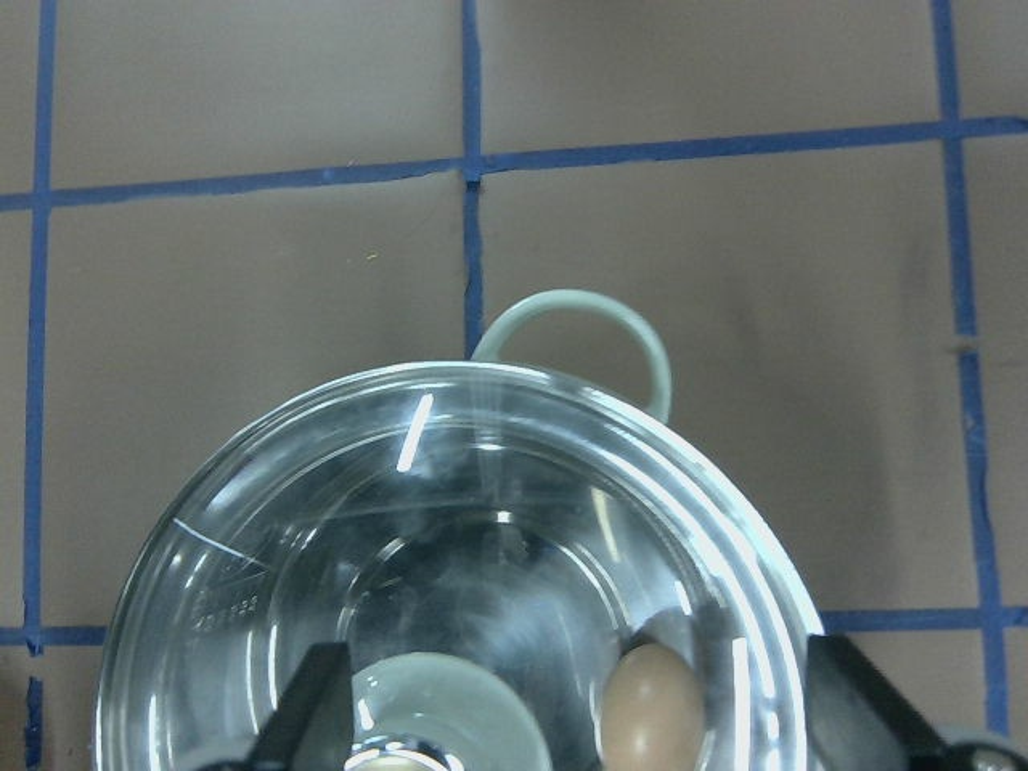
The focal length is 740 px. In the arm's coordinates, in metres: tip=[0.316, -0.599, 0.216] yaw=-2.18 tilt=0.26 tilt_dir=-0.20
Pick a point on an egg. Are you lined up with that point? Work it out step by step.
Egg: at (651, 710)
Spot straight below the gripper: (587, 574)
Error right in the image: about 0.024 m
Error up in the image: about -0.050 m
Image right, in the arm's axes = (cos(yaw), sin(yaw)) = (cos(-2.18), sin(-2.18)) = (-0.572, -0.820)
Image up, in the arm's axes = (-sin(yaw), cos(yaw)) = (0.820, -0.572)
Move = error right * image right + error up * image up = 0.024 * (-0.572, -0.820) + (-0.050) * (0.820, -0.572) = (-0.055, 0.009) m
New position = tip + move = (0.316, -0.599) + (-0.055, 0.009) = (0.261, -0.590) m
Distance to move = sqrt((-0.055)^2 + 0.009^2) = 0.056 m
Lined up (within 0.02 m)? 0.056 >= 0.02, so no
